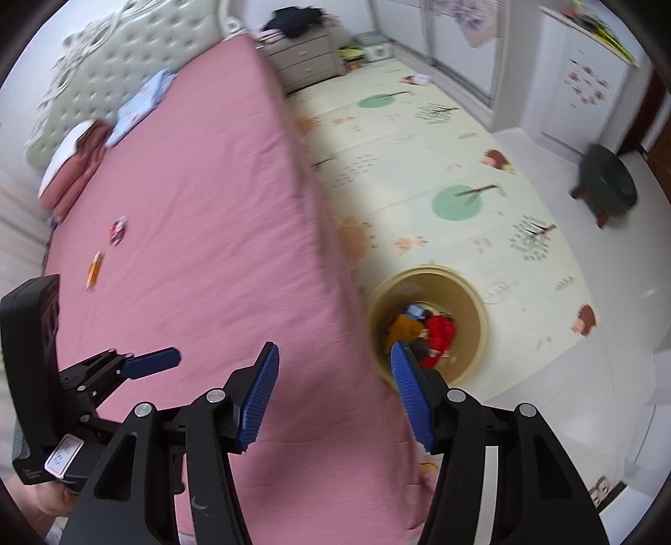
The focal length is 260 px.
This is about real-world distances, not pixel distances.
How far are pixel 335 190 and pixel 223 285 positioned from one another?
0.722 metres

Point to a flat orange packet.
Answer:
(94, 270)

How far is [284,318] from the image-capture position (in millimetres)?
330

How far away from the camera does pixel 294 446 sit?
26.8 cm

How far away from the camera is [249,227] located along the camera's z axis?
0.391 metres

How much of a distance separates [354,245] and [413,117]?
2.422ft

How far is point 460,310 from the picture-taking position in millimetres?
600

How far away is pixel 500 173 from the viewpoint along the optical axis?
0.821m

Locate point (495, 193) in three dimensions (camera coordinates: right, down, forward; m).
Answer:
(0.617, -0.337, 0.806)

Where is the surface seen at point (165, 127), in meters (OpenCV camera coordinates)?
(-0.619, -0.565, 0.664)

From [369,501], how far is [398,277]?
438 millimetres

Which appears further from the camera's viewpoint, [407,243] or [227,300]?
[407,243]

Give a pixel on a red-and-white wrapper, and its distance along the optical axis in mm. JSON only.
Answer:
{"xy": [118, 231], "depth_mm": 490}

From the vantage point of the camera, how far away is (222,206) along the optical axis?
42.1cm

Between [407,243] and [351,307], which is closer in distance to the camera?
[351,307]

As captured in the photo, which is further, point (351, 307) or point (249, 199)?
point (249, 199)

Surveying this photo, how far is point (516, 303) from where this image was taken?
2.260 ft

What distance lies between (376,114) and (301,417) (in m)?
1.281

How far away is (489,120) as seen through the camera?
0.840 metres
